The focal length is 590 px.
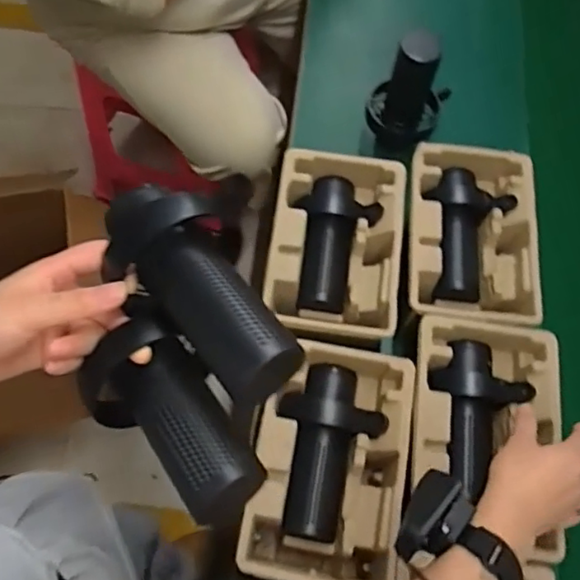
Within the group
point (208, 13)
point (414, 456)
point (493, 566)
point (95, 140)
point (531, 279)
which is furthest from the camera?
point (95, 140)

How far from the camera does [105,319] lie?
1.351ft

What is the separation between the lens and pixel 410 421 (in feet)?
1.967

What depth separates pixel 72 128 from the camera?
1.750m

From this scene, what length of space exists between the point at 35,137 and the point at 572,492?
1.736m

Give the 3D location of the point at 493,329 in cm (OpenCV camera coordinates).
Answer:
(22.0, 4.2, 64.0)

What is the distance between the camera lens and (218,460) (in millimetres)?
375

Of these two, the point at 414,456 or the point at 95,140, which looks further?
the point at 95,140

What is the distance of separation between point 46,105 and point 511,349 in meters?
1.601

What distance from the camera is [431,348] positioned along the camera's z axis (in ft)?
2.070

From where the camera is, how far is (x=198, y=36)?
1.044 meters

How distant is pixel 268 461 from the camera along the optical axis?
22.65 inches

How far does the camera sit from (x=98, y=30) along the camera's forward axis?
3.366 feet

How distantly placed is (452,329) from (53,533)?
0.428 meters

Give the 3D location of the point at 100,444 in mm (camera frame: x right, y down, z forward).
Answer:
(-433, 352, 1355)

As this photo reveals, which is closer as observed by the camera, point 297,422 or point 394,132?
point 297,422

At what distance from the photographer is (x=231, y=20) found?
1079 mm

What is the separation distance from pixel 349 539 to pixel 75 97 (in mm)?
1621

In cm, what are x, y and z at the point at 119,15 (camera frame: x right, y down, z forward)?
(-28.5, -46.0, 99.6)

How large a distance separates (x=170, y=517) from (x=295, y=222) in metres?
0.920

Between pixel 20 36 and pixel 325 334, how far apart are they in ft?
5.469

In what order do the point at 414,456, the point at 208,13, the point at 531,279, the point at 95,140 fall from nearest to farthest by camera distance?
the point at 414,456, the point at 531,279, the point at 208,13, the point at 95,140

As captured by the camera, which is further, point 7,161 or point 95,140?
point 7,161
